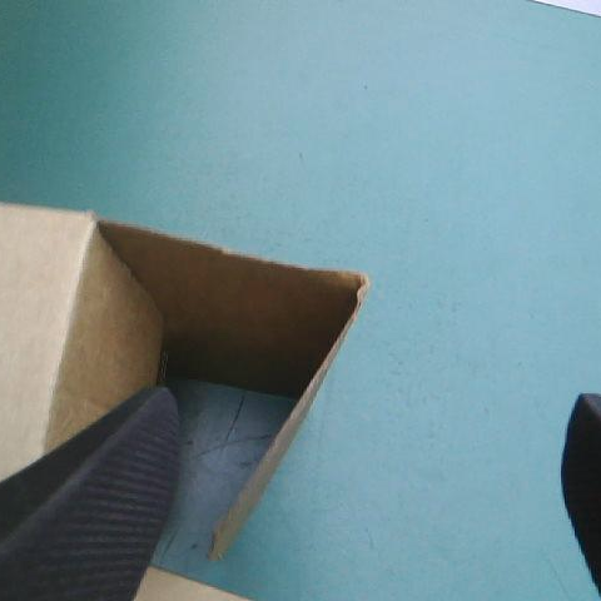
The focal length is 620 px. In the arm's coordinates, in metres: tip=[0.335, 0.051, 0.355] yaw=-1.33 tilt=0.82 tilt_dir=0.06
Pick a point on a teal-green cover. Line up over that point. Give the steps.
Teal-green cover: at (486, 155)
Going straight down, the gripper lands at: (274, 519)
Offset right in the picture ~ 0.153 m
Offset up in the picture ~ 0.285 m
Picture right, in the arm's axes = (cos(yaw), sin(yaw)) = (cos(-1.33), sin(-1.33)) = (0.238, -0.971)
Picture up, in the arm's axes = (-sin(yaw), cos(yaw)) = (0.971, 0.238)
Move = offset right * picture right + offset up * picture up = 0.153 * (0.238, -0.971) + 0.285 * (0.971, 0.238) = (0.313, -0.081) m
New position = tip + move = (0.335, 0.051) + (0.313, -0.081) = (0.648, -0.030) m
Length of the move = sqrt(0.313**2 + (-0.081)**2) = 0.323 m
Lined up before the move (within 0.02 m)? 0.323 >= 0.02, so no
